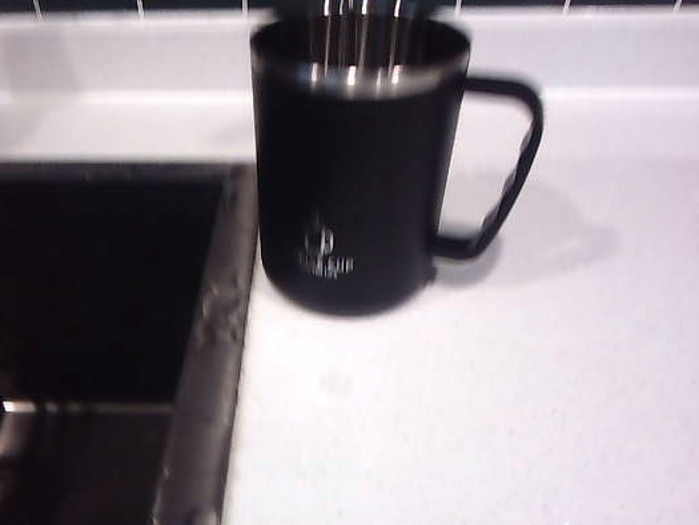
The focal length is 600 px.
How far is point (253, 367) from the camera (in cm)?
25.9
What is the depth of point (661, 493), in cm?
20.9
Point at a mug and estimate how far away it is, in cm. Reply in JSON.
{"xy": [357, 113], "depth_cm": 21.2}
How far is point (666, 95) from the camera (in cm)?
45.6
